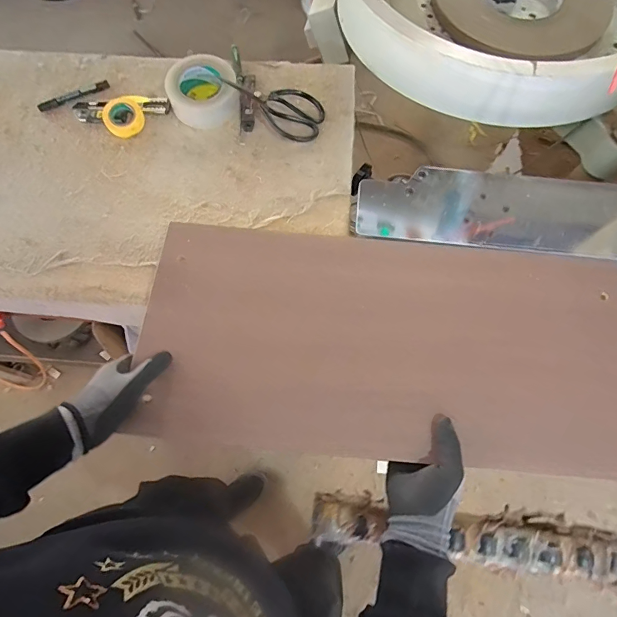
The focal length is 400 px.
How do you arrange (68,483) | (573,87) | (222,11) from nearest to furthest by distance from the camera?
(573,87), (68,483), (222,11)

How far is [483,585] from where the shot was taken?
1.301m

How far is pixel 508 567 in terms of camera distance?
505mm

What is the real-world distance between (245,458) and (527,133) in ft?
4.379

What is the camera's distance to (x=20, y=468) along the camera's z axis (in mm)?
420

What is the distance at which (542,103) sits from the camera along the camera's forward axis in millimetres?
681

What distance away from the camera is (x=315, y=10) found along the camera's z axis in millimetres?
848

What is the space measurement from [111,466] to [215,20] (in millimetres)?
2127

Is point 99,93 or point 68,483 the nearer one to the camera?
point 99,93

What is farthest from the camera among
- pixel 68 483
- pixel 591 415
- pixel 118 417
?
pixel 68 483

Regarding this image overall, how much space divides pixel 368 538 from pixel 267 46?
91.73 inches

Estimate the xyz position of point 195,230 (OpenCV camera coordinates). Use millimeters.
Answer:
(-172, -119, 615)

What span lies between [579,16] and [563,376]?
689 millimetres

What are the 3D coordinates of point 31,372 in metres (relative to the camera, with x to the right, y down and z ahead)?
(-1.025, 0.238, 1.489)

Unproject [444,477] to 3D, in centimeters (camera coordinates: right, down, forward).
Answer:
(15.7, 19.5, 46.6)

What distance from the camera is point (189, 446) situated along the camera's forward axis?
1.471 meters

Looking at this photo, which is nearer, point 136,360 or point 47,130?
point 136,360

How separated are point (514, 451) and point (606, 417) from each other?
0.128m

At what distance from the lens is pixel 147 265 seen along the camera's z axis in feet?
2.062

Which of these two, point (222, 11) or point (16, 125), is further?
point (222, 11)

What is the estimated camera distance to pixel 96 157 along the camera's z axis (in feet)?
2.288

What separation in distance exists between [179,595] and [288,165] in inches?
23.47

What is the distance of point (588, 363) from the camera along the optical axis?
570 millimetres
